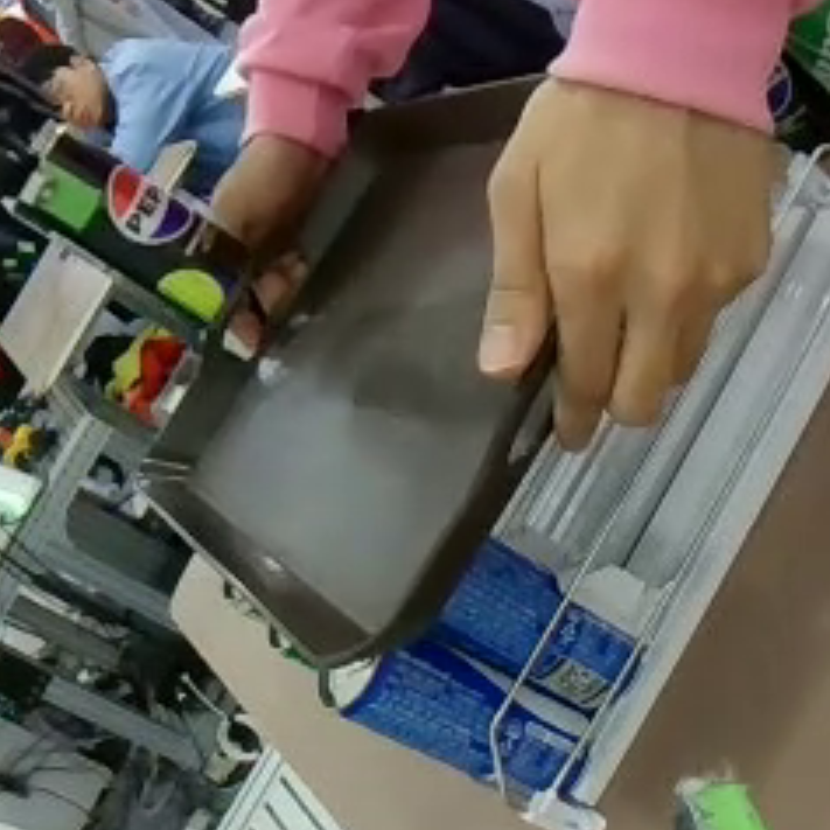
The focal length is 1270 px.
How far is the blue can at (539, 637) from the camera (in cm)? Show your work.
Actual size ≈ 4.2 cm
Edges: (518, 675), (563, 596)
Size in pixels = √((563 − 518)² + (675 − 596)²) = 91 px
Depth = focal length × actual size / size in pixels = 1270 × 4.2 / 91 = 58.6 cm
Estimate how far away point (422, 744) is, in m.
0.587
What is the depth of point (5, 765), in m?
3.458
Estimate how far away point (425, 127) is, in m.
0.727
